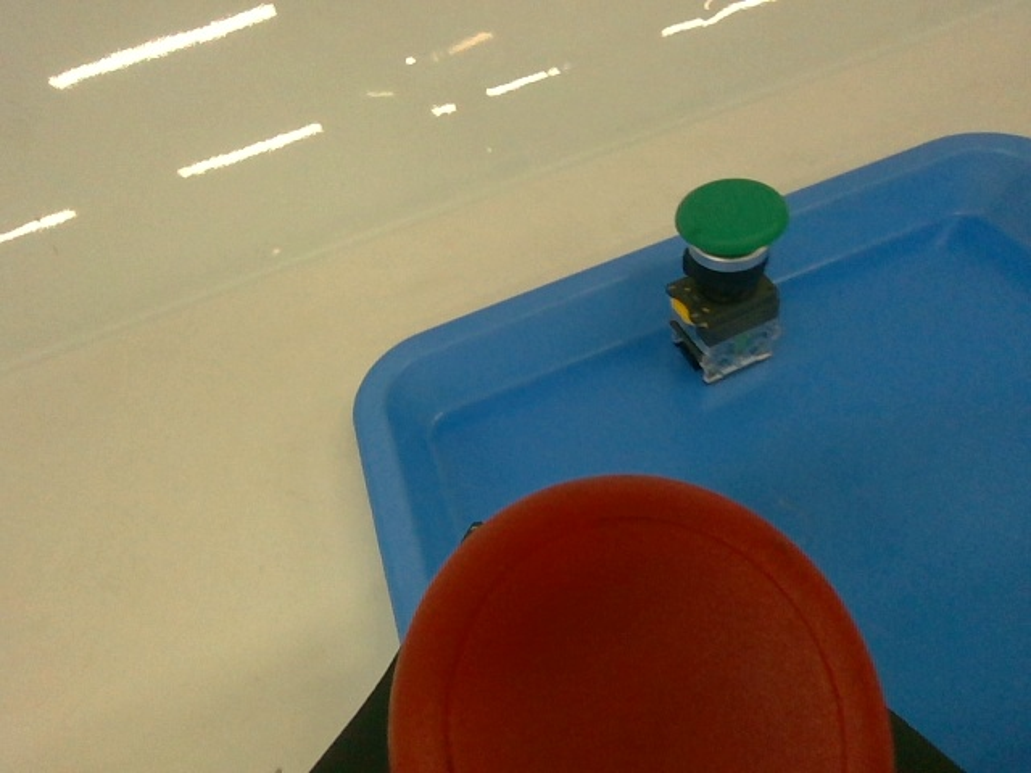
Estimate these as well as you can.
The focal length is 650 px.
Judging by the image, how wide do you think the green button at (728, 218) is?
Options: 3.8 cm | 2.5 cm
3.8 cm
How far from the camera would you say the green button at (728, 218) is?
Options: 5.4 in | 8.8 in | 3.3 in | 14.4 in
8.8 in
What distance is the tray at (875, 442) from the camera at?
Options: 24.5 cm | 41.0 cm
24.5 cm
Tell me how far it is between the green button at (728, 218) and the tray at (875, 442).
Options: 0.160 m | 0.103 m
0.103 m
